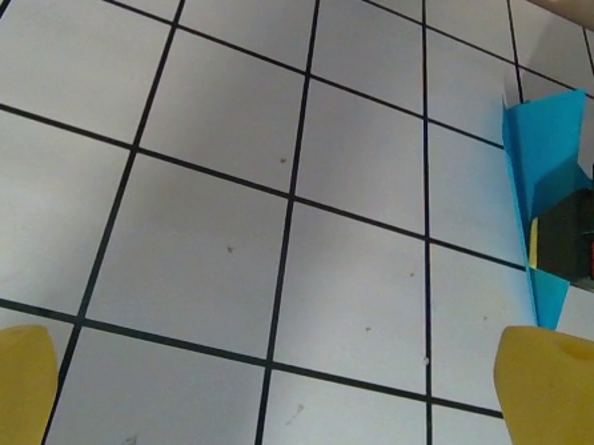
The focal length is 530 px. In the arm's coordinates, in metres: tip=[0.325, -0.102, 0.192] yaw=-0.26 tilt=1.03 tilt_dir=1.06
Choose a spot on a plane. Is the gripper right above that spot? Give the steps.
Plane: at (542, 157)
Where the gripper would land: (119, 417)
Offset right in the picture ~ 0.269 m
Offset up in the picture ~ 0.173 m
Picture right, in the arm's axes = (cos(yaw), sin(yaw)) = (cos(-0.26), sin(-0.26)) = (0.966, -0.257)
Picture up, in the arm's axes = (-sin(yaw), cos(yaw)) = (0.257, 0.966)
Move = offset right * picture right + offset up * picture up = 0.269 * (0.966, -0.257) + 0.173 * (0.257, 0.966) = (0.304, 0.098) m
Target = tip + move = (0.325, -0.102) + (0.304, 0.098) = (0.629, -0.004) m
Length of the move = sqrt(0.304**2 + 0.098**2) = 0.319 m
Lined up (within 0.02 m)? 0.319 >= 0.02, so no
